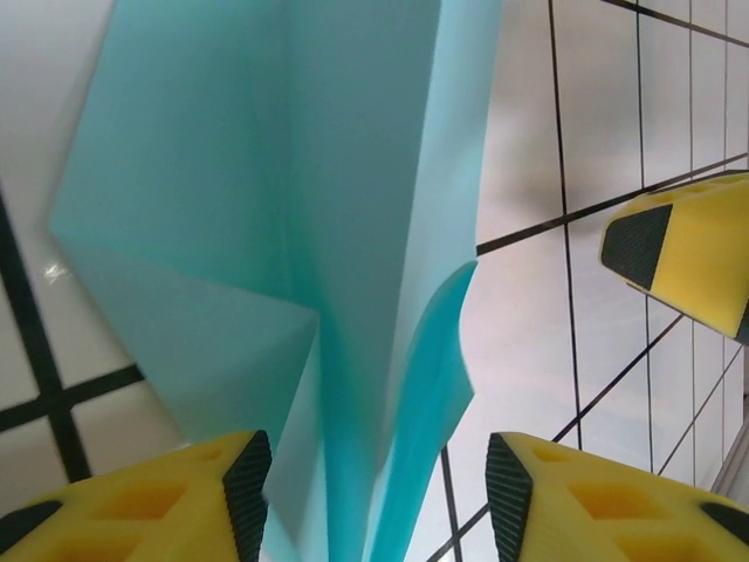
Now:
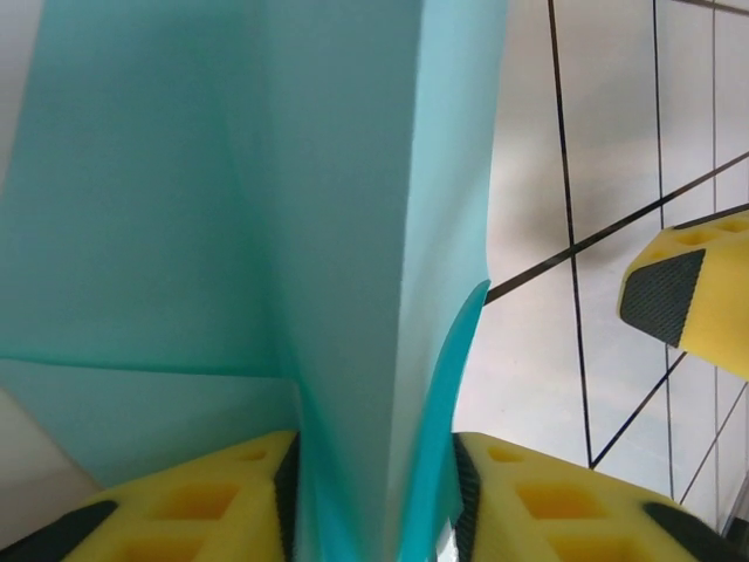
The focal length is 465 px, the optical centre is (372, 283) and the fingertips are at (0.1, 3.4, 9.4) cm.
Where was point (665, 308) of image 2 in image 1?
[639, 254]
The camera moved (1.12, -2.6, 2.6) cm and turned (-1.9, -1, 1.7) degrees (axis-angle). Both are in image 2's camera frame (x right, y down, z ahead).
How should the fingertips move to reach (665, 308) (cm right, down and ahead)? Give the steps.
Match in image 1: (639, 254)
Lens distortion: small
Without the rotation = (639, 254) rotated by (1.9, 1, -1.7) degrees = (649, 230)
Disparity in y = 230 - 308 = -78 px
Pixels from centre = 230 - 283 = -53 px
Depth = (focal length × move down - pixels from centre × move ahead) / disparity = (465 × (-2.6) - (-53) × 2.6) / (-78) = (-1209 - (-137.8)) / (-78) = -1071.2 / (-78) = 13.7 cm
Right of the camera = (x - centre x) × depth / focal length = (665 - 372) × 13.7 / 465 = 8.6 cm
Down from the camera = (y - centre y) × depth / focal length = (308 - 283) × 13.7 / 465 = 0.7 cm
From the fingertips = (right, down, depth) - fingertips = (8.6, 0.7, 13.7) - (0.1, 3.4, 9.4) = (8.5, -2.7, 4.3) cm
Between the fingers? no
